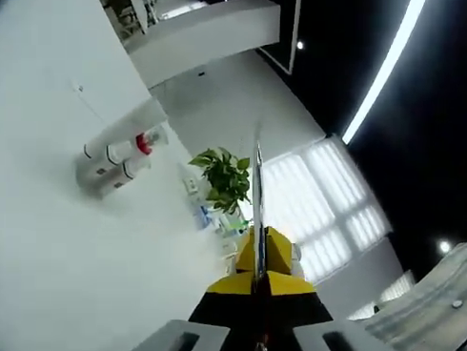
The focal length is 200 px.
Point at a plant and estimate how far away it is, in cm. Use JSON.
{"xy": [227, 174], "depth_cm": 102.1}
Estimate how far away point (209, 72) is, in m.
3.256
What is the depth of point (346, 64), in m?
2.192
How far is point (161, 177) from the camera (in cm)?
67.7
